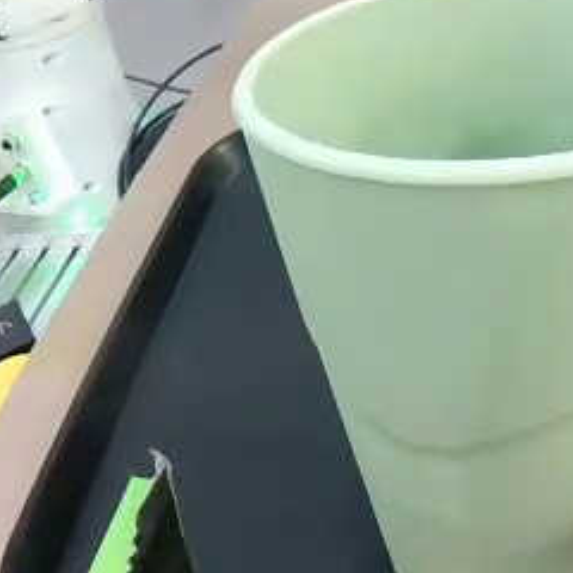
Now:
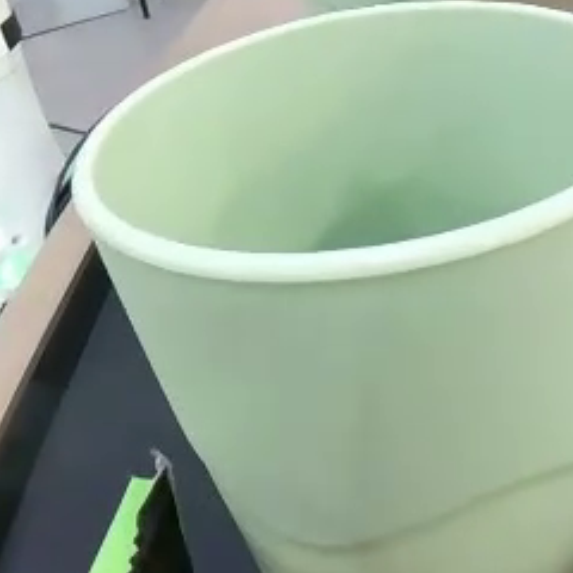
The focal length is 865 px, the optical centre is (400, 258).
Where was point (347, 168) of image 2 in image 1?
[493, 119]
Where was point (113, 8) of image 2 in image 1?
out of view
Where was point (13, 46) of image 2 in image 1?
out of view
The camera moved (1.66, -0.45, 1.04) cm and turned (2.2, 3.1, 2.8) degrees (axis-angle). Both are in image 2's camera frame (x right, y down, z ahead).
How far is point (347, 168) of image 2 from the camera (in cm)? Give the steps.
In image 1: (493, 119)
Lens distortion: small
Corrected for the turn = (493, 119) rotated by (-2.2, -3.1, -2.8) degrees = (440, 150)
Shift in x = 440 − 347 = 93 px
Pixels from centre = 440 − 400 = 40 px
Depth = (focal length × move right − pixels from centre × move ahead) ÷ shift = (865 × 1.66 − 40 × 1.04) ÷ 93 = (1435.9 − 41.6) ÷ 93 = 1394.3 ÷ 93 = 15.0 cm
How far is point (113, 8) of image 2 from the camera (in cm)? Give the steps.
In image 1: out of view, so can't triangulate
Depth ≈ 388.6 cm
